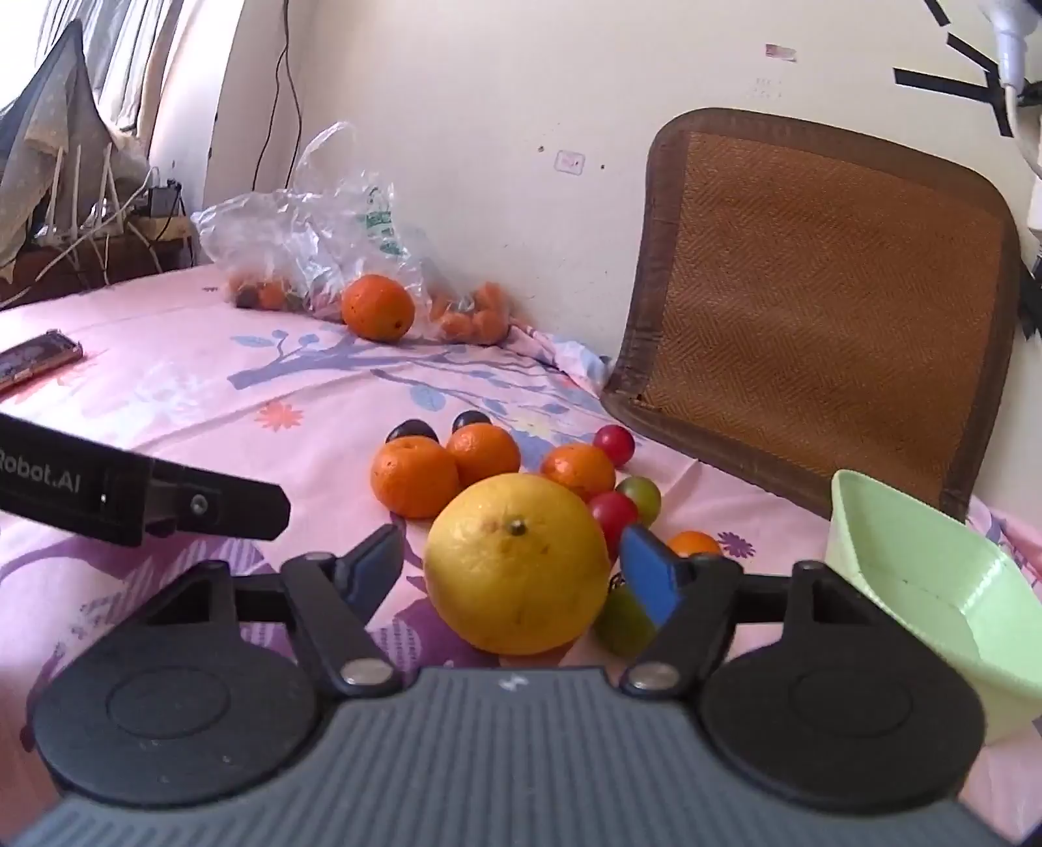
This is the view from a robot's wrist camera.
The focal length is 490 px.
Let's figure out how wide the big yellow fruit is. Tell me briefly.
Something like 53 millimetres.
depth from camera for the red tomato at 613,510
Answer in a sentence.
It's roughly 218 millimetres from the lens.
